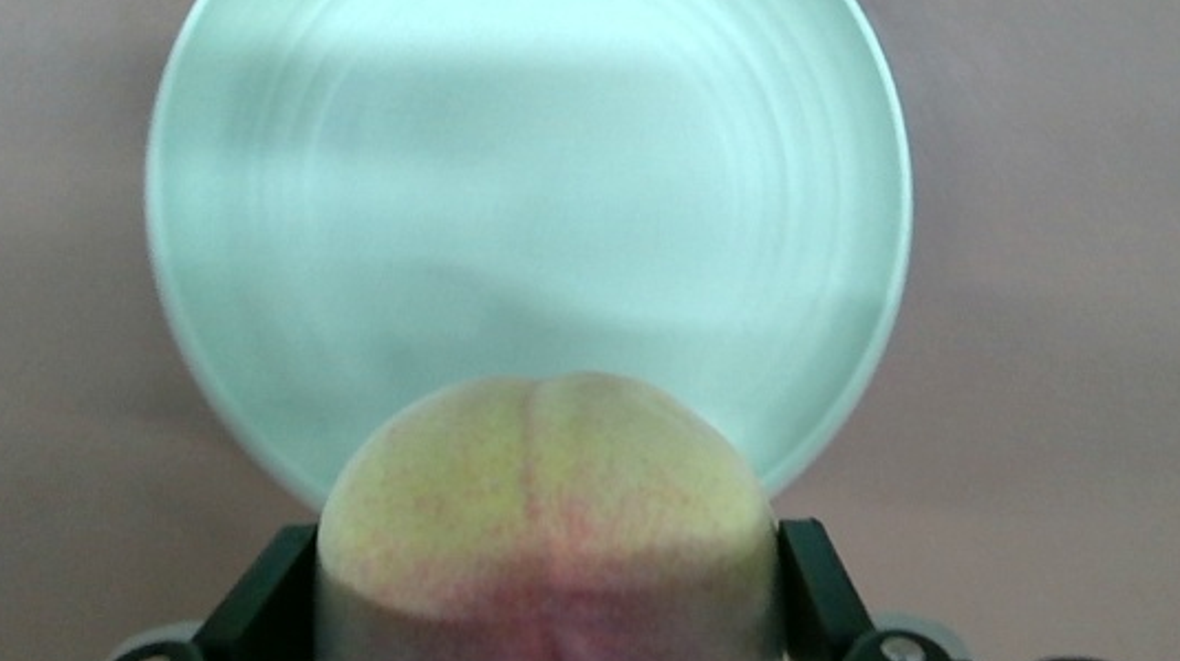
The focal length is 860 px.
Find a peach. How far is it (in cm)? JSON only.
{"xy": [548, 584], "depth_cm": 11.9}
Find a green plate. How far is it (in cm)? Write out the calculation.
Position in the image: (523, 100)
Edge pixels: (147, 168), (903, 142)
Size in the image = sqrt((903 - 147)**2 + (168 - 142)**2) = 756 px
Real size ~ 22.4 cm
Depth = focal length * real size / size in the image = 860 * 22.4 / 756 = 25.5 cm
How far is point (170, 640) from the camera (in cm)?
11.5
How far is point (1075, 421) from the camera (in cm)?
27.6
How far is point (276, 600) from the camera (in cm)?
12.8
